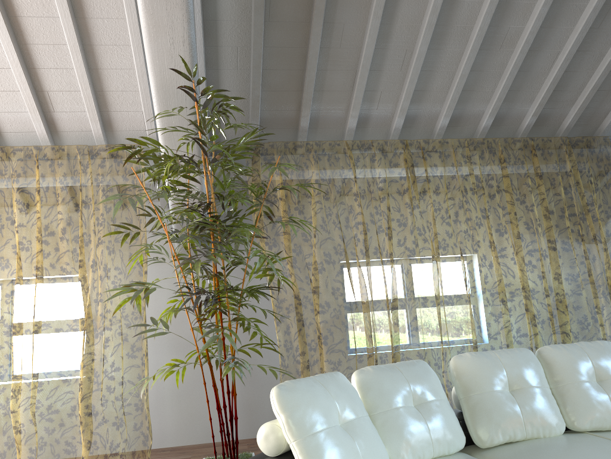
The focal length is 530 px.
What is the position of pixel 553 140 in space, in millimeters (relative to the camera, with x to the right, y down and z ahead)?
(4683, -1674, 9995)

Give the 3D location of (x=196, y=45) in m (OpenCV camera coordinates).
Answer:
(-0.71, -1.21, 3.47)

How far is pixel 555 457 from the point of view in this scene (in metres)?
2.14

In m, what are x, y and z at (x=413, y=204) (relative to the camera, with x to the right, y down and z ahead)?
(2.12, -0.49, 10.38)

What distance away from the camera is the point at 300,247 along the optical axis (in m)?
10.7

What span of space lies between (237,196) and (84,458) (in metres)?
13.5

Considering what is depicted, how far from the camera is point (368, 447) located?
2.04 meters

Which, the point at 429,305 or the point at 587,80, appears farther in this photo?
the point at 429,305

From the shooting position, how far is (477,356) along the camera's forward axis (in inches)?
102

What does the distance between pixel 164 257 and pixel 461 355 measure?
3.30m

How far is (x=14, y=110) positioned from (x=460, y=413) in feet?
12.7

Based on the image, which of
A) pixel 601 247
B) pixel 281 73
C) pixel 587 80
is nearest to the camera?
pixel 281 73

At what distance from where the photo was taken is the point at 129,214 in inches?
445

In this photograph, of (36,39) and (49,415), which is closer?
(36,39)

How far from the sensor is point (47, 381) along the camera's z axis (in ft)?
35.4

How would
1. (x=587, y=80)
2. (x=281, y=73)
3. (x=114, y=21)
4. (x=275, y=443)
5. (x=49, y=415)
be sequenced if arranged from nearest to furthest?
1. (x=275, y=443)
2. (x=114, y=21)
3. (x=281, y=73)
4. (x=587, y=80)
5. (x=49, y=415)

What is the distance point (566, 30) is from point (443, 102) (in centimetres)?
108

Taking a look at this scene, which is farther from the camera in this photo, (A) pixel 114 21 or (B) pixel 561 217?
(B) pixel 561 217

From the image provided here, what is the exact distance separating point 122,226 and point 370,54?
89.7 inches

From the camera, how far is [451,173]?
10075 mm

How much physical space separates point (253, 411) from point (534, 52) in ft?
13.1

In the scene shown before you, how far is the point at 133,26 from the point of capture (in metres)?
3.64

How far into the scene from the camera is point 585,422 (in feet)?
8.14
